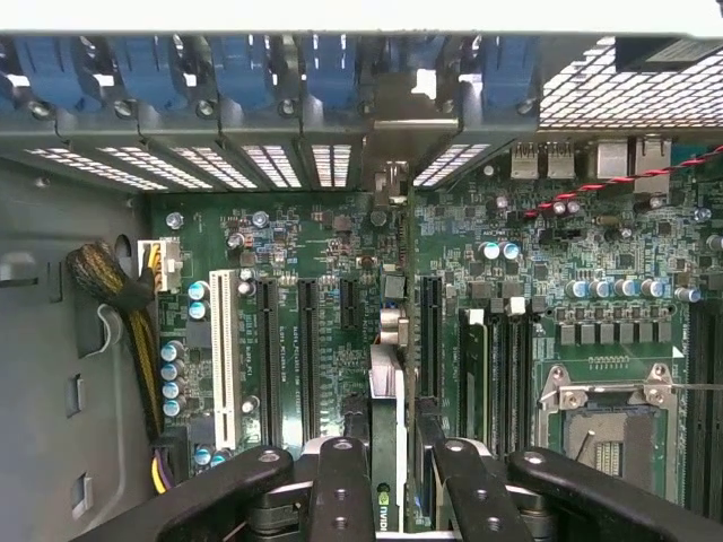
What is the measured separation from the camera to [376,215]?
223 millimetres

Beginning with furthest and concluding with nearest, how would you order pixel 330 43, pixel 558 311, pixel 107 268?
1. pixel 558 311
2. pixel 107 268
3. pixel 330 43

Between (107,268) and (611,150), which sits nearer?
(107,268)

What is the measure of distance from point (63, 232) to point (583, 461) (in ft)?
0.86

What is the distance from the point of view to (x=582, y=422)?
0.762 ft

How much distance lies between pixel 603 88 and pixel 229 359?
183 mm

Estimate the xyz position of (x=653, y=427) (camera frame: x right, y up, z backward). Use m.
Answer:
(0.157, -0.081, -0.235)

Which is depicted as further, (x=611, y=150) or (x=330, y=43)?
(x=611, y=150)

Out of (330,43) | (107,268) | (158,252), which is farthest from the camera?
(158,252)

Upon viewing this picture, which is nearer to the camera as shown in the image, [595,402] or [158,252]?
[158,252]

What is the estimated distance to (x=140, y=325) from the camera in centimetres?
20.0

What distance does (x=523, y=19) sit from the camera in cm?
7.3

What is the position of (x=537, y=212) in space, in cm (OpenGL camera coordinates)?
(8.3, 3.0, -20.7)

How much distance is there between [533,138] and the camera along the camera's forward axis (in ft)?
0.65

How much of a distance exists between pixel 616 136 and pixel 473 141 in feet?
0.35

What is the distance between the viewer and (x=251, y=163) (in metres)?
0.15

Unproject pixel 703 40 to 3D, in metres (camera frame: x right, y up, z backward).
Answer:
(0.061, 0.042, -0.078)

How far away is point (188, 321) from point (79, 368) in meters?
0.06

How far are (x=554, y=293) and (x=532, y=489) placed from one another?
0.506 feet

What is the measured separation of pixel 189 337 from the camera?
0.22 m

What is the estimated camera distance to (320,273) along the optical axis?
8.79 inches

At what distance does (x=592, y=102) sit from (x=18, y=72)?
16.8cm

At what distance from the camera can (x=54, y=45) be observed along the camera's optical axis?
93 millimetres
